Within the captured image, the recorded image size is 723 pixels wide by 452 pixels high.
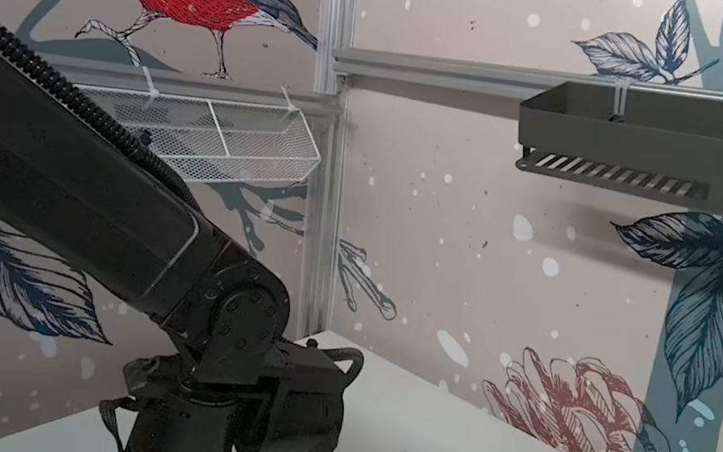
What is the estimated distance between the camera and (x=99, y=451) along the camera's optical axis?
0.627 meters

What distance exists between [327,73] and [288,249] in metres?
0.268

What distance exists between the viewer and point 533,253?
0.715 m

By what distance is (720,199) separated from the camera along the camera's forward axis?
0.416m

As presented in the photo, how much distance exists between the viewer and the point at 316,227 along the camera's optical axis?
95.5 cm

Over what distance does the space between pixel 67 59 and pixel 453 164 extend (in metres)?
0.460

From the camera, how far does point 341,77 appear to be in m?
0.905

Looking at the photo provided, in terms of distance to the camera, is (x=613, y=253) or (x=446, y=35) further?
(x=446, y=35)

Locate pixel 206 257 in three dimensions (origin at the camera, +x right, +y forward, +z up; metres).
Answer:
(-0.079, 0.315, -0.016)

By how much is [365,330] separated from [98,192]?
2.243 feet

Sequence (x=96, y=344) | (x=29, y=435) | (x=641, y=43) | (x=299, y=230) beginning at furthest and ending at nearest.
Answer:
(x=299, y=230)
(x=96, y=344)
(x=29, y=435)
(x=641, y=43)

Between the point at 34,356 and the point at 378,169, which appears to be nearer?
the point at 34,356

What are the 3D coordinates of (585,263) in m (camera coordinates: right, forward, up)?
(0.283, 0.665, -0.044)

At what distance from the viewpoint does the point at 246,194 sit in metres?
0.870

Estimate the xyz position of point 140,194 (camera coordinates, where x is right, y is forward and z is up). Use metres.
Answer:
(-0.104, 0.297, 0.014)

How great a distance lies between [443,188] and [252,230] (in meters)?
0.297

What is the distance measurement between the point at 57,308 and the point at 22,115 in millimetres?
518

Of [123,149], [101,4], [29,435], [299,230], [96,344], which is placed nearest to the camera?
[123,149]

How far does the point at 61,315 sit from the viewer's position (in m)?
0.730

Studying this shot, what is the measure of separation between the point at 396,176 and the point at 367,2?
24.9 centimetres

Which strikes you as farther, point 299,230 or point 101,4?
point 299,230

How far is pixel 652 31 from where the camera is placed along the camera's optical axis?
0.594 meters

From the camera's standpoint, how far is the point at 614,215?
2.092 ft
